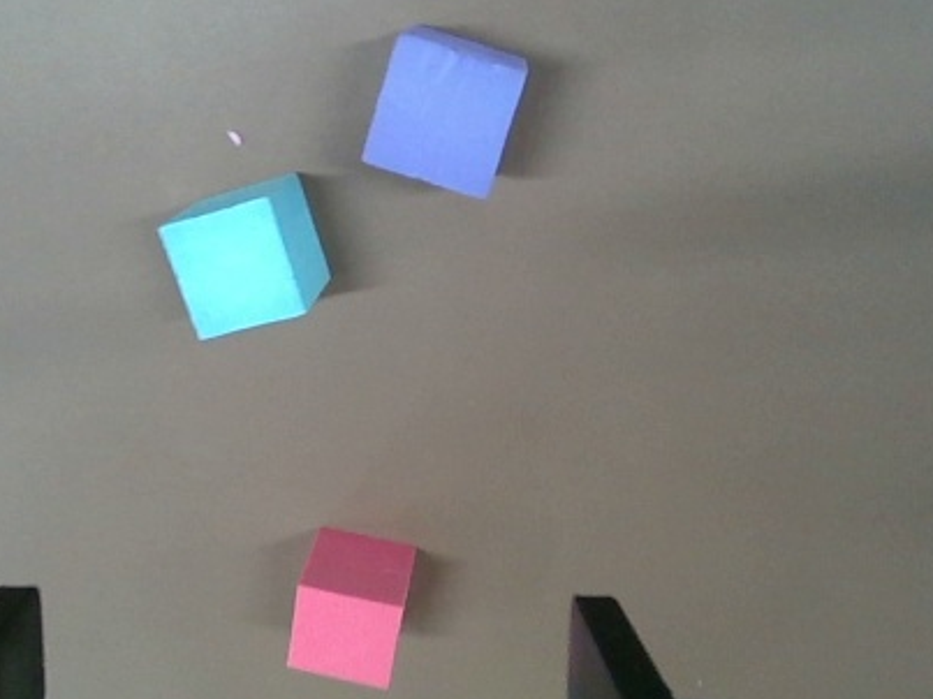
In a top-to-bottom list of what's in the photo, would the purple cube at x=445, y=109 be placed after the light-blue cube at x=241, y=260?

No.

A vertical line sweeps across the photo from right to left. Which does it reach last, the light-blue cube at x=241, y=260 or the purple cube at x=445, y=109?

The light-blue cube.

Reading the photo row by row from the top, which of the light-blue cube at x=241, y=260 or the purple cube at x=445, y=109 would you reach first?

The purple cube.

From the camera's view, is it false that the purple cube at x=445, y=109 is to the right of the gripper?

No.

